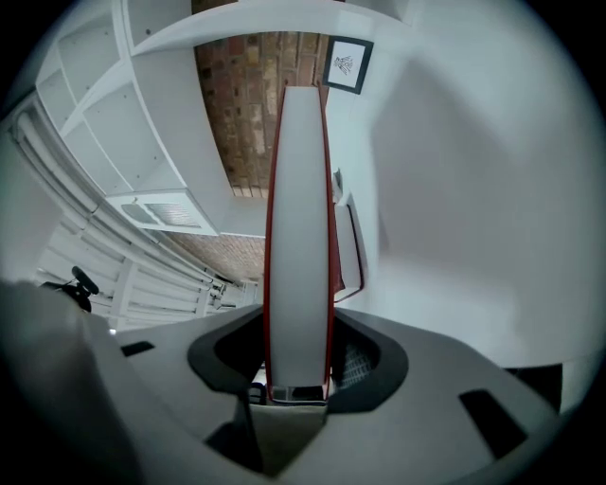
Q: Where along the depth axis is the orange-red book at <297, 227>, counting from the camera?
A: 9.2 centimeters
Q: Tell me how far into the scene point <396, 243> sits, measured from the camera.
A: 17.6 centimeters
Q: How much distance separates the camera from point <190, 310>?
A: 239.2 centimeters
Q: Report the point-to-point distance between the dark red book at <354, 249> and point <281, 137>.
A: 25.3 centimeters
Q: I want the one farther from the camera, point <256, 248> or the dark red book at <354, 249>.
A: point <256, 248>
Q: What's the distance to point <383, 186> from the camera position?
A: 21.5 centimeters
